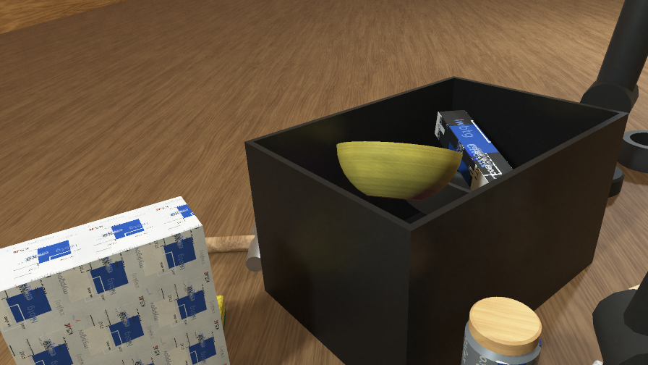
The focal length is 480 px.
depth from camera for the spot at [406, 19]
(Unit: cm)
261.7

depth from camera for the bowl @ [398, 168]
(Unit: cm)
50.0

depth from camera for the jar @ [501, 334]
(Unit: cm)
37.6

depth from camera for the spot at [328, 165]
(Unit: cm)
64.7

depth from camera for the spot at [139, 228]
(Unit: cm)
40.2

